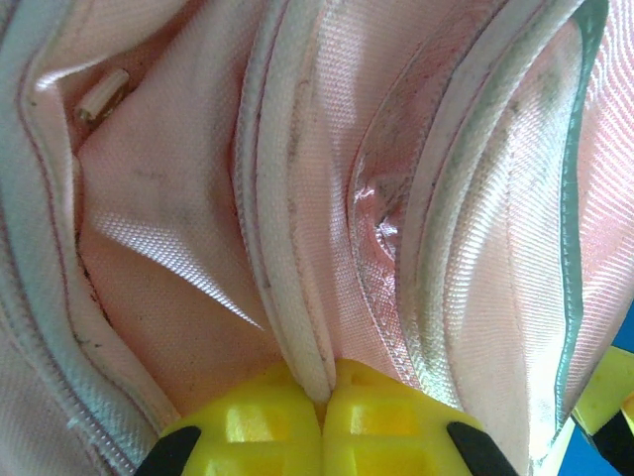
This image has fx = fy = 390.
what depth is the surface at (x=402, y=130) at 0.091m
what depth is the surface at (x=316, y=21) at 0.072m
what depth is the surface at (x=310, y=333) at 0.081m
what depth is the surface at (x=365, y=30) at 0.080m
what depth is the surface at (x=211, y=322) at 0.091m
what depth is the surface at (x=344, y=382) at 0.079m
